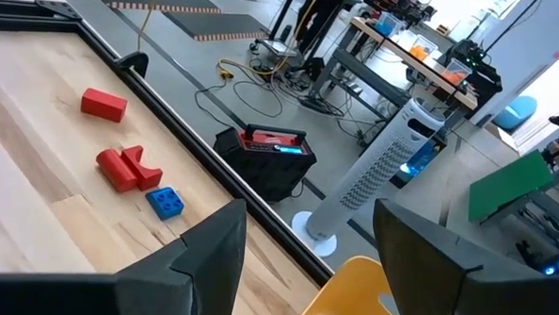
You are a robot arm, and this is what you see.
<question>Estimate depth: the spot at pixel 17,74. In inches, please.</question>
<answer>around 19.1 inches</answer>
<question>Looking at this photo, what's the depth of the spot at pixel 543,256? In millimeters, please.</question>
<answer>around 2895 millimeters</answer>
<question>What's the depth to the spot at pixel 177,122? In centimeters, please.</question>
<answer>around 56.2 centimeters</answer>
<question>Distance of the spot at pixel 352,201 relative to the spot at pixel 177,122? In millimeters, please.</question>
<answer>around 1155 millimeters</answer>
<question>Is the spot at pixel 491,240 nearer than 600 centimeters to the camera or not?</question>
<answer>yep</answer>
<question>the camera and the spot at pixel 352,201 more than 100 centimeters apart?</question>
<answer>yep</answer>
